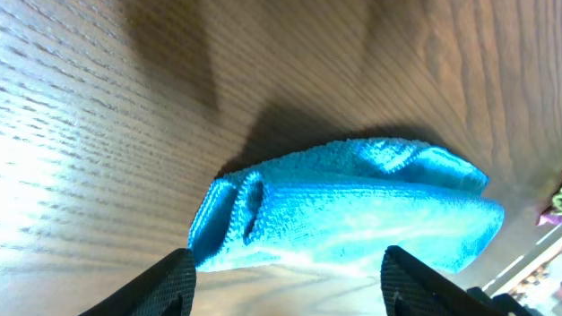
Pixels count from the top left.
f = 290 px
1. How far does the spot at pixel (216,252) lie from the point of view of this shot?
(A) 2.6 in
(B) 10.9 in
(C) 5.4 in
C
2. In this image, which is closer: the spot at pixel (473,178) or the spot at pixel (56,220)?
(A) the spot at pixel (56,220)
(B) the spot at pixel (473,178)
A
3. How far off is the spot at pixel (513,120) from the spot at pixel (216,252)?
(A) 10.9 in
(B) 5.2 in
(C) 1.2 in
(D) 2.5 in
A
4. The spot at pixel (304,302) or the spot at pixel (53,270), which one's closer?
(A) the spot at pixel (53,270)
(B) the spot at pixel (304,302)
A
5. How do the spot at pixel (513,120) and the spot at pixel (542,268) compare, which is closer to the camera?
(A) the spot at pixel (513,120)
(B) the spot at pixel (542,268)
A
